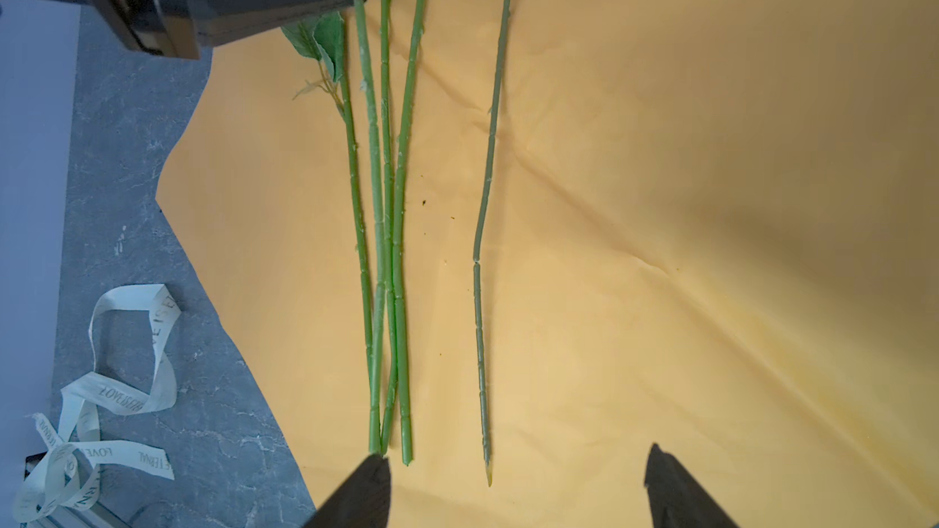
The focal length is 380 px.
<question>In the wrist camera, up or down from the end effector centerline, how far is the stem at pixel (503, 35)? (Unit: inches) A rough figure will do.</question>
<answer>4 inches up</answer>
